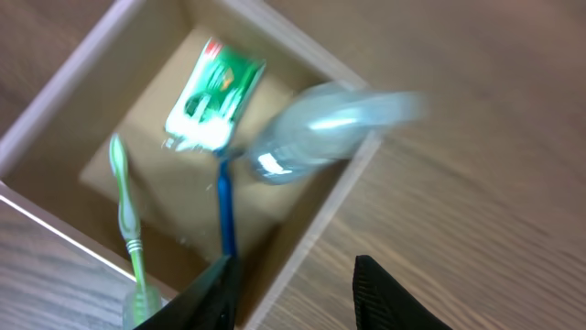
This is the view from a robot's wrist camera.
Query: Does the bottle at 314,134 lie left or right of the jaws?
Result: right
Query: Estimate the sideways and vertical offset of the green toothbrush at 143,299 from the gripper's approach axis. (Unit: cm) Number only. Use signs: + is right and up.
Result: -8, -7
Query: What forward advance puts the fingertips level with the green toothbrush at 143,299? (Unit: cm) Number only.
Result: 5
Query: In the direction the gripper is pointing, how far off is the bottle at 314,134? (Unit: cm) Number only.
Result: 9
